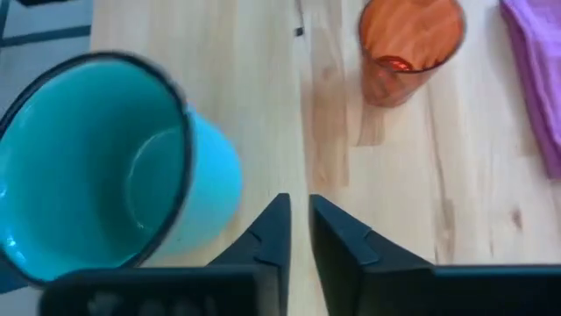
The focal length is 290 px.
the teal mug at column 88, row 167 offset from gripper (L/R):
left: 132mm
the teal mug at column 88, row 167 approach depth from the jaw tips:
71mm
